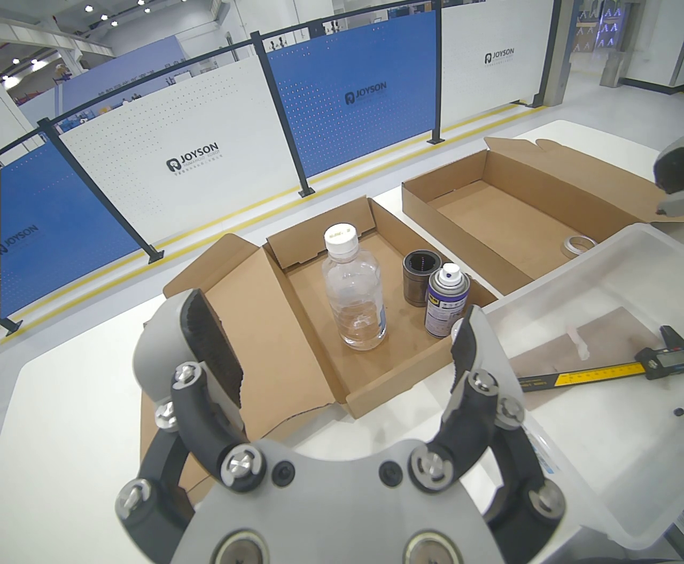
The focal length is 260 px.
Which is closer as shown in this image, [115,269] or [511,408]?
[511,408]

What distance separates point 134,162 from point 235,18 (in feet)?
5.085

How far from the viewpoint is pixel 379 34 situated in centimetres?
185.9

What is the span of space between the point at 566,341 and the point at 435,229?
25.2cm

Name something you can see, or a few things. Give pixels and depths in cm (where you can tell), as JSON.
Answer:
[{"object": "blue spray can", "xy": [445, 306], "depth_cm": 28.9}, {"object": "clear bottle", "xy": [353, 295]}, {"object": "black cylinder", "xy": [419, 279], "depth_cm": 33.6}]

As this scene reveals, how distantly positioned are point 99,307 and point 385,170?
2.716 meters

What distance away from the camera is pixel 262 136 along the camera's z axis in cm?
202.0

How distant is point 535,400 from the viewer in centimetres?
27.5

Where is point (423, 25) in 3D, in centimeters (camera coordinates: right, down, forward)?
(69.5, -216.1, 191.1)

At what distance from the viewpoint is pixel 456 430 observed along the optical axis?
0.069 metres

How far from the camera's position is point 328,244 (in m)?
0.231

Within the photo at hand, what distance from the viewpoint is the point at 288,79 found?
72.74 inches

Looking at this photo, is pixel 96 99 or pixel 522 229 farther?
pixel 96 99

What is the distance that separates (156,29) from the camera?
2152 mm

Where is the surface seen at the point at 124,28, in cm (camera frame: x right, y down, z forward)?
(-199.5, -248.7, 208.7)

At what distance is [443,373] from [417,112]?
282.9 centimetres

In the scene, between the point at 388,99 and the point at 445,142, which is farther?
the point at 445,142

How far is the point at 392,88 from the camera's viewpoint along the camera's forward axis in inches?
84.93
